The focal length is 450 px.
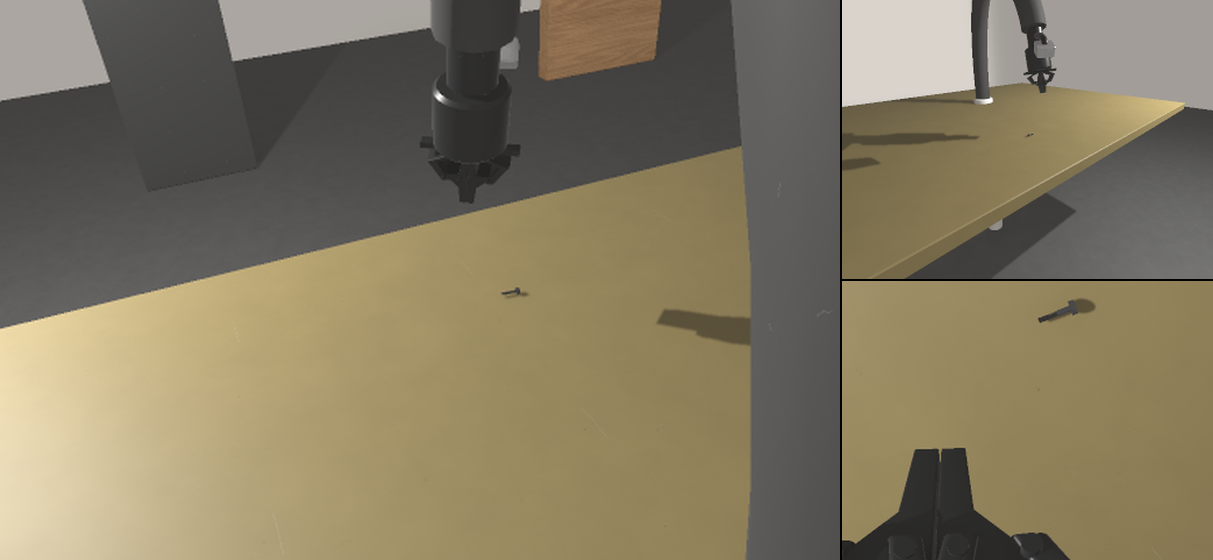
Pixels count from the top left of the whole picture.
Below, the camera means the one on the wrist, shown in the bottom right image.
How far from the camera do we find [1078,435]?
0.260 meters

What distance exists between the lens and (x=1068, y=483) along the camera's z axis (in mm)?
278

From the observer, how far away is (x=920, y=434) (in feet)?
0.848

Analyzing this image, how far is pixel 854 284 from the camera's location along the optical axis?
0.694ft

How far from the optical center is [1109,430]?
0.258m

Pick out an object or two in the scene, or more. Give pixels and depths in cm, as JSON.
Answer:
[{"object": "bolt", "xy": [1059, 313], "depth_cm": 21.6}]

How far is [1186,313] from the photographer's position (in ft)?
0.730
